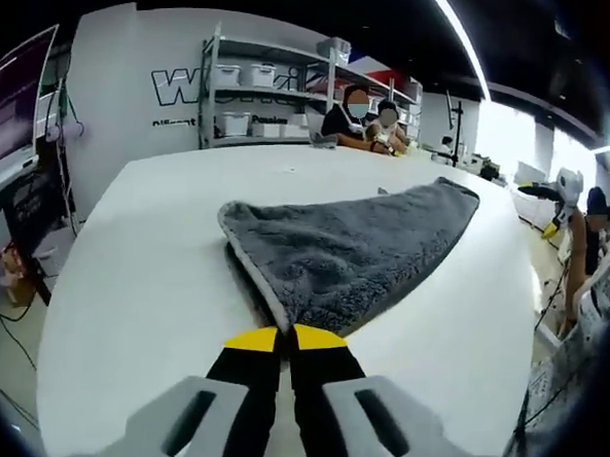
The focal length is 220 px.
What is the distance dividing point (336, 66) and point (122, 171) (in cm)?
285.1

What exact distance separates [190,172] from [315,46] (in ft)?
11.14

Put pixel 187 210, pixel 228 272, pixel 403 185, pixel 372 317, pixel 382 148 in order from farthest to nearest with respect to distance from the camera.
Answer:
1. pixel 382 148
2. pixel 403 185
3. pixel 187 210
4. pixel 228 272
5. pixel 372 317

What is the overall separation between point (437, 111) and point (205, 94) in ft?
17.43

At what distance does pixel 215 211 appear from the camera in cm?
29.7

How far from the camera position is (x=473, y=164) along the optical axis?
8.307 feet

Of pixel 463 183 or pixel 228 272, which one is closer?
pixel 228 272

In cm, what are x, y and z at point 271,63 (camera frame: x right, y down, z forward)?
(-42.4, -221.0, 226.5)

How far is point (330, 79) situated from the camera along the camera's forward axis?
224.0 centimetres

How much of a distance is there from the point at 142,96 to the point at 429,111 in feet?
19.80

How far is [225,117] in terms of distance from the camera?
1.93 meters

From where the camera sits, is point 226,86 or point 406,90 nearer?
point 226,86

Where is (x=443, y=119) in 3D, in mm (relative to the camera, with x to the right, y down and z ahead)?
(3534, -2696, 4130)

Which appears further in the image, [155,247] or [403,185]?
[403,185]

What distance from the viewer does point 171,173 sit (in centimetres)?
49.2

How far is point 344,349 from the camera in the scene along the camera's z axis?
0.08 metres

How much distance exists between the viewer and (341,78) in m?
2.93

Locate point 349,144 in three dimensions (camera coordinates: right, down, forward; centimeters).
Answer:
(31.7, -59.0, 143.5)

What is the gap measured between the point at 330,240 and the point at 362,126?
1.71 meters

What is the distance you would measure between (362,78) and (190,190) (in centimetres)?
344.5

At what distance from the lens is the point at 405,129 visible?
3.96m

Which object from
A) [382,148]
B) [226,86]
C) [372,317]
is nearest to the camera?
[372,317]

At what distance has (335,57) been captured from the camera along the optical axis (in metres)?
2.20
